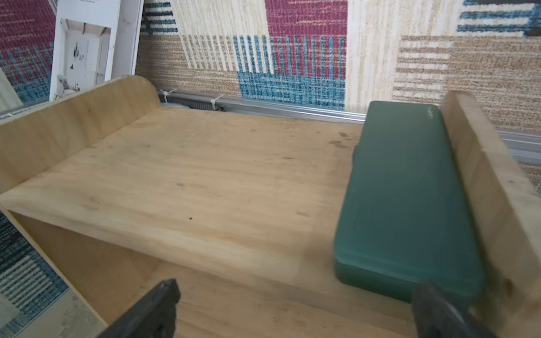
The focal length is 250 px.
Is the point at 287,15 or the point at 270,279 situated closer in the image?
the point at 270,279

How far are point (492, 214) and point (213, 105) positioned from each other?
467 millimetres

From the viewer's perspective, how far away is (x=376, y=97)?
38.7 cm

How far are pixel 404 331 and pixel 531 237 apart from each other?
71 mm

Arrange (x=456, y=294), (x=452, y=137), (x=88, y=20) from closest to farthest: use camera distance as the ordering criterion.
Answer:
(x=456, y=294)
(x=452, y=137)
(x=88, y=20)

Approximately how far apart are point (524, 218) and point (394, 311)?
0.235ft

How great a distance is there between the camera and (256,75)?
47.1 centimetres

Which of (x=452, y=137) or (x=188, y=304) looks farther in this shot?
(x=188, y=304)

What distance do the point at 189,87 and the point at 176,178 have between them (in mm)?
383

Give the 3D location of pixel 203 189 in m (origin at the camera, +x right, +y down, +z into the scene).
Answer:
(-0.056, 0.016, 0.223)

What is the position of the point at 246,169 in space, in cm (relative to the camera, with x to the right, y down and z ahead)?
(-2.2, 0.0, 24.0)

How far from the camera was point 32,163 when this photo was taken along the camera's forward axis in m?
0.274

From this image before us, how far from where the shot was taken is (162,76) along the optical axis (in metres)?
0.587

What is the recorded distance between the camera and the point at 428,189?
0.154 m

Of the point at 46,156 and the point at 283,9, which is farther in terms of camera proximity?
the point at 283,9

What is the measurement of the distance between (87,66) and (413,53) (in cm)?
55.8

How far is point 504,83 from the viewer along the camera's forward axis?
29.5 centimetres

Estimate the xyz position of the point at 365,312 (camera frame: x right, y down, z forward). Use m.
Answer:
(0.051, 0.070, 0.131)

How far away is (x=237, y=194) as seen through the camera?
0.212 meters

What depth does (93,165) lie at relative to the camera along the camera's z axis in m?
0.274

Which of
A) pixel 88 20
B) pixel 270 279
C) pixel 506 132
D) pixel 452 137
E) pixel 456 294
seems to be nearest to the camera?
pixel 456 294

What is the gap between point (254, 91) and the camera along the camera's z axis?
1.615ft

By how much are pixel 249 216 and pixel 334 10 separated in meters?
0.311
